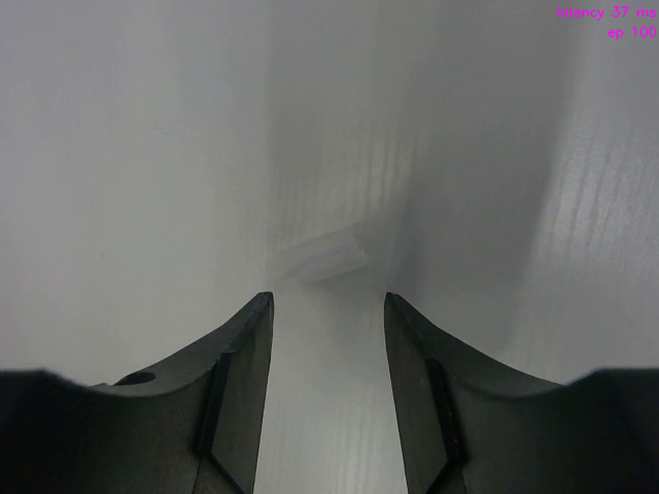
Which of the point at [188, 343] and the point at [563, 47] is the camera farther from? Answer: The point at [188, 343]
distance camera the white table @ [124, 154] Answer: ~7.2 inches
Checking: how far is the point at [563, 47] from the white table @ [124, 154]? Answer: ~6.9 inches
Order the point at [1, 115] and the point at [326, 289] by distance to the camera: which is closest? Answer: The point at [326, 289]
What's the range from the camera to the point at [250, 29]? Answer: ~5.6 inches
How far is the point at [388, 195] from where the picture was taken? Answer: ~5.6 inches
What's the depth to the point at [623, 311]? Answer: ~4.8 inches
